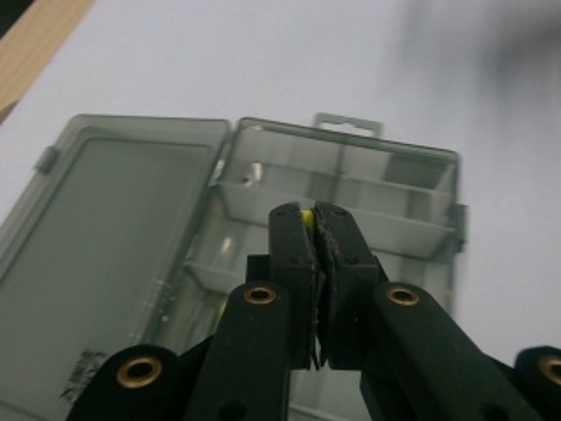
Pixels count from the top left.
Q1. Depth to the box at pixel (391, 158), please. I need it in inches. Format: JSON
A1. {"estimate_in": 9.0}

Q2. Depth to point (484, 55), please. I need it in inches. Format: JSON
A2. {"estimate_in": 12.0}

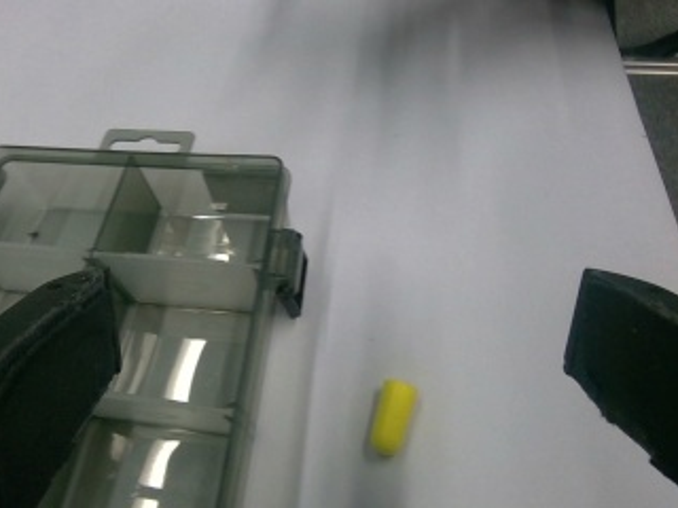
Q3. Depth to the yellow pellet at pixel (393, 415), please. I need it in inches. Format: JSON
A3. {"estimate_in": 6.4}

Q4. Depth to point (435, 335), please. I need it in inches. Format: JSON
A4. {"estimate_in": 7.4}

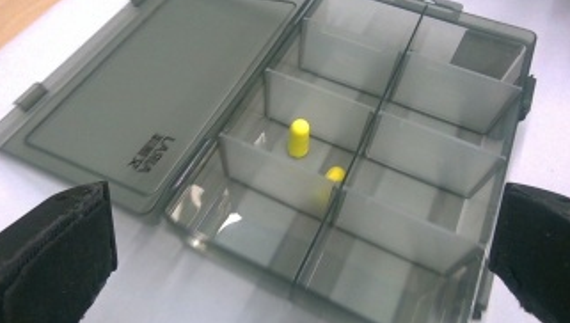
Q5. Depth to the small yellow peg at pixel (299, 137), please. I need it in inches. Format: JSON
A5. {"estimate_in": 8.5}

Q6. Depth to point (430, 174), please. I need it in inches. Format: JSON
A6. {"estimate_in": 8.5}

